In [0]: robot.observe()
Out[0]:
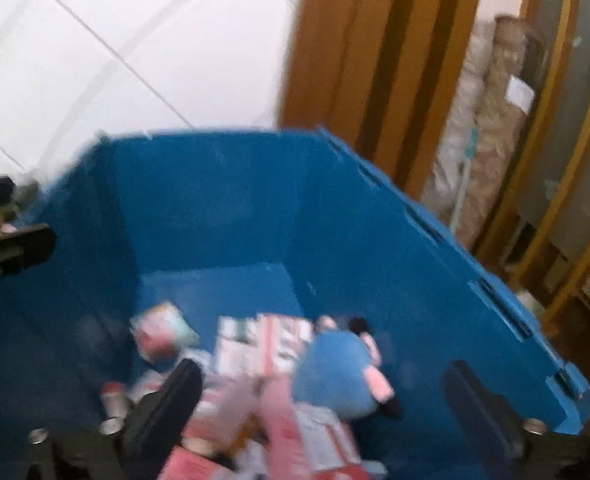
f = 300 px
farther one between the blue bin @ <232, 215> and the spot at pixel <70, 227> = blue bin @ <232, 215>
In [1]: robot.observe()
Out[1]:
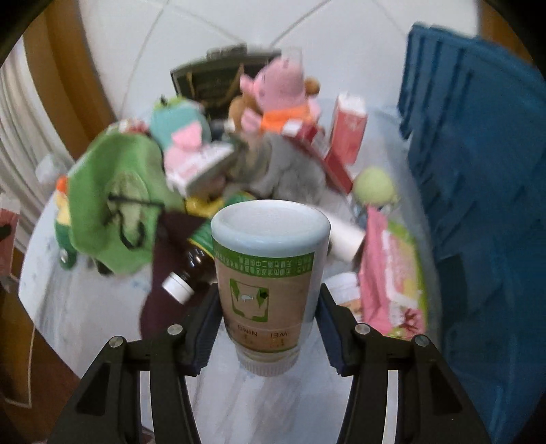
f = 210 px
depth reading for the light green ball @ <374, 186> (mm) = 286
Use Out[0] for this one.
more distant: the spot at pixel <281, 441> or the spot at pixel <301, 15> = spot at pixel <301, 15>
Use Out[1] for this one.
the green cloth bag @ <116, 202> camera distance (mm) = 229
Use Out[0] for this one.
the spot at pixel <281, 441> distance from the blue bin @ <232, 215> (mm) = 401
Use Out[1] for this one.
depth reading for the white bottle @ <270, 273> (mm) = 78
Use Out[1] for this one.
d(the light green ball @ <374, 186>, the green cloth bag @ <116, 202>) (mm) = 374
